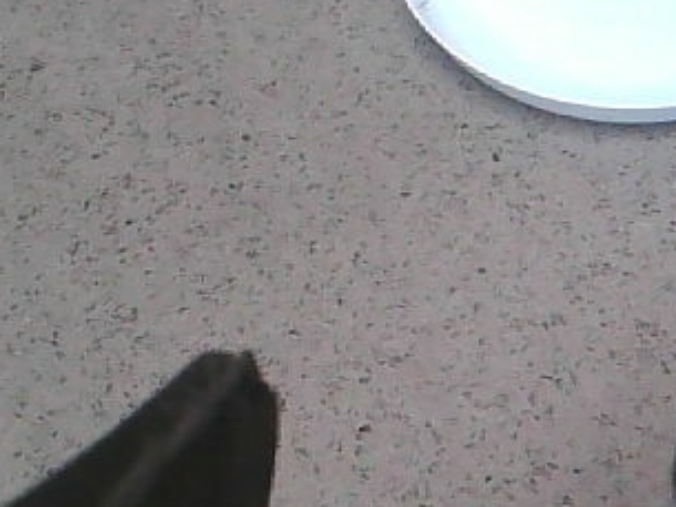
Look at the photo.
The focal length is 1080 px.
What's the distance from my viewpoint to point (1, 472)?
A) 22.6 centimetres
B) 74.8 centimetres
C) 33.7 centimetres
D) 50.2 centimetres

C

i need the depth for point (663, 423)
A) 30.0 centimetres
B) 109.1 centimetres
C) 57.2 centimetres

A

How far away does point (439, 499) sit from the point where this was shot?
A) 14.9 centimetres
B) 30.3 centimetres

B

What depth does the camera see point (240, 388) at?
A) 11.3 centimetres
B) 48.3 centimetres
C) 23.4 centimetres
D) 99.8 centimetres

A

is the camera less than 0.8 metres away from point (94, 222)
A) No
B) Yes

B

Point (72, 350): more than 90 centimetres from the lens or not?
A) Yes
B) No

B

